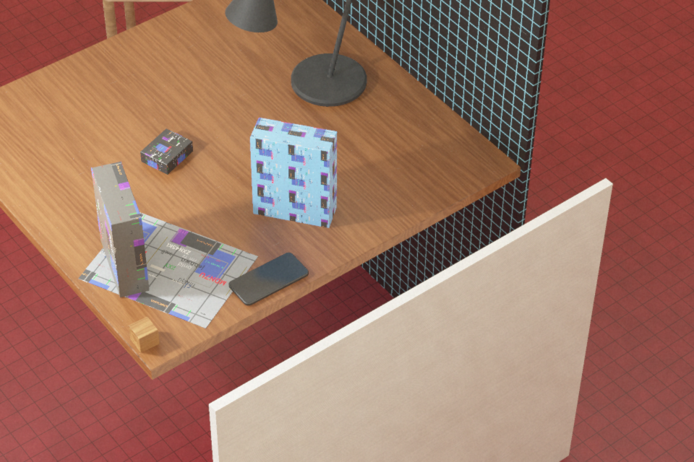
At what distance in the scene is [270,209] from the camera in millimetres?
3617

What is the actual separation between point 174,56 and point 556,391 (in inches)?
44.17

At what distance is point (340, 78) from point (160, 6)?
153.0cm

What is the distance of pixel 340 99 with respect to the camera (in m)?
3.856

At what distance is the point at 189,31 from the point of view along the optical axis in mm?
4038

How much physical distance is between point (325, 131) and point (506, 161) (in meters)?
0.455

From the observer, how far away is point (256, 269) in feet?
11.543

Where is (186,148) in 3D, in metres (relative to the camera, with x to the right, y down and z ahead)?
(-0.334, -0.173, 3.737)

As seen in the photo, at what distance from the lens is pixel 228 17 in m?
3.659

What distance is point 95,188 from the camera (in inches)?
135.89

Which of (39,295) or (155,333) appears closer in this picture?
(155,333)

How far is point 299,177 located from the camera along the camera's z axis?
3529 millimetres

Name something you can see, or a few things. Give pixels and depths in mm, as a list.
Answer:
- box (293, 172): 3523 mm

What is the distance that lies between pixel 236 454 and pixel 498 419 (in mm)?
777

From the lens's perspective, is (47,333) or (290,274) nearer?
(290,274)

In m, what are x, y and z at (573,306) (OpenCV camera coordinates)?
(0.473, 0.158, 3.734)

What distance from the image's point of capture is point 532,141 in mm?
3689

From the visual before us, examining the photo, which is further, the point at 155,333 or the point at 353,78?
the point at 353,78
